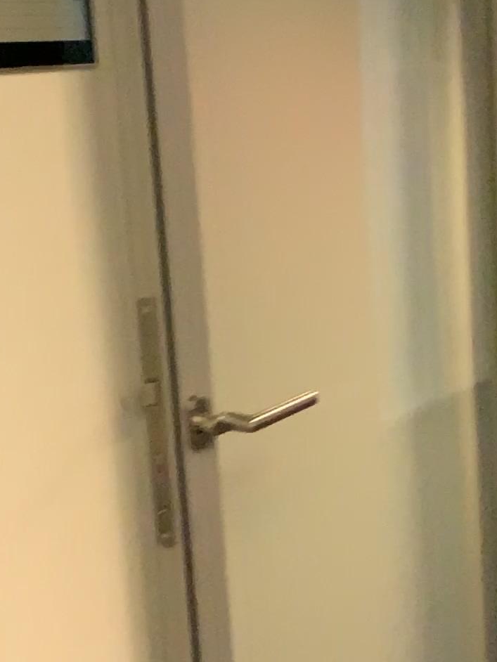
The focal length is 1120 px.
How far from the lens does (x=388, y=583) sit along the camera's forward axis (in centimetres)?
208

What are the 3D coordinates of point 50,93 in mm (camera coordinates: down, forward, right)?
(-301, 1403, -251)

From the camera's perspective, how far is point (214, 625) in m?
1.48

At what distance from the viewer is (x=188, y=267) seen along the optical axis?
1.50 m

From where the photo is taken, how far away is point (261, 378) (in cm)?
177

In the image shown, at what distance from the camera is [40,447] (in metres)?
1.47

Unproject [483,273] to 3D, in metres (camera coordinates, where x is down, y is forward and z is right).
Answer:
(-0.11, 2.13, 0.44)

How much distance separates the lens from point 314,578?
1.92 m

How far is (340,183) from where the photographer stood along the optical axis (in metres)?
1.86

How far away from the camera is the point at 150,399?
1.40 meters

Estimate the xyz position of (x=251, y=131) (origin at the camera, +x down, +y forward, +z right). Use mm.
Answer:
(-305, 1692, 4)

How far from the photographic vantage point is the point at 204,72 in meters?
1.61
